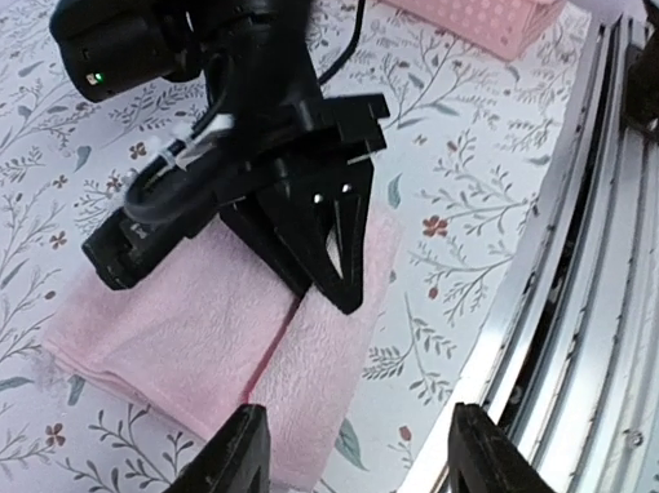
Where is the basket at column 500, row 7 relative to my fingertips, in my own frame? 13.7 cm right, 9.2 cm up and 36.6 cm forward
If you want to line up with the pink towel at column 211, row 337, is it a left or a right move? left
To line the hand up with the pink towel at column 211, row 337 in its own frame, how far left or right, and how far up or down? 7.6 cm left and 6.7 cm down
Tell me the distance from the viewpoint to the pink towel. about 21.1 cm
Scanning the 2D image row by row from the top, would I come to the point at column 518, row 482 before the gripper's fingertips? no
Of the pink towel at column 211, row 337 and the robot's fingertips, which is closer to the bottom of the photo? the robot's fingertips
